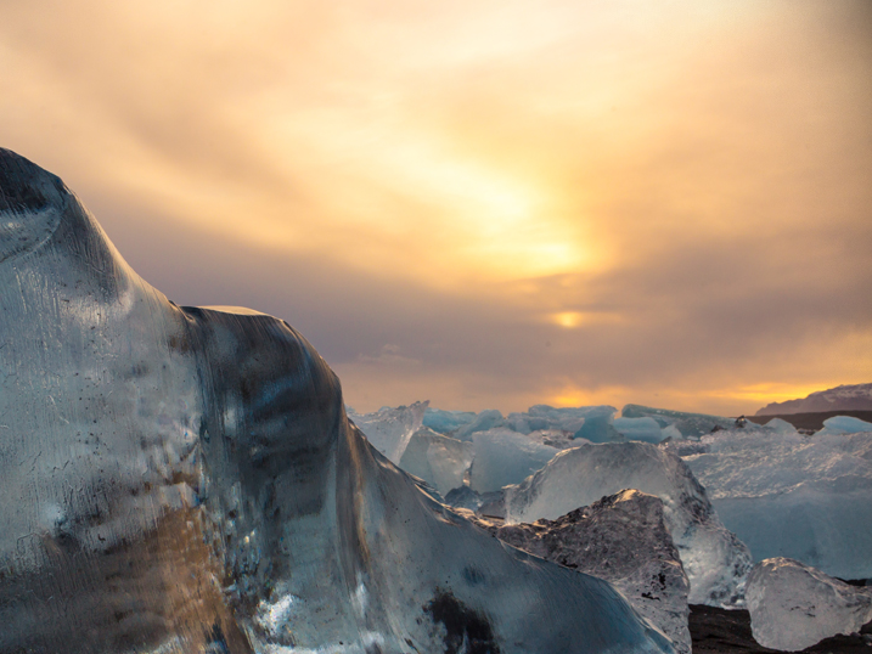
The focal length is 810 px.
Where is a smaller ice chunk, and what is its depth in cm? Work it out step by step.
Pixel: (654, 478)
Edge pixels: (547, 463), (749, 561)
Size in pixels = sqrt((749 - 547)^2 + (561 - 463)^2) = 225 px
Real size: about 64.6 cm
Distance from the camera = focal length * real size / size in pixels = 810 * 64.6 / 225 = 232.6 cm
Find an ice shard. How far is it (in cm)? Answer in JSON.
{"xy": [117, 558], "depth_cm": 86.8}
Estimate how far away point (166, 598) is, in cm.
89.7
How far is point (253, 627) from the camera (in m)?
0.975
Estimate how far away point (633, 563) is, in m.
1.555
